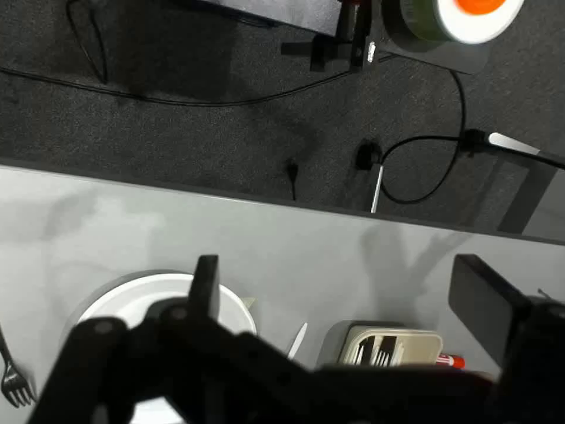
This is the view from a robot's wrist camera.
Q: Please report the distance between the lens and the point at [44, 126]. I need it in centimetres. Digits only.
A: 110.0
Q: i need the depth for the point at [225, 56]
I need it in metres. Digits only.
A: 1.186
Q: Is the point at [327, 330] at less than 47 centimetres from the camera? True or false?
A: false
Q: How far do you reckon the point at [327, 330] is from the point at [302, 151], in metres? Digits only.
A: 0.831
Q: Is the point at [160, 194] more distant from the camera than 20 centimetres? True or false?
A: true
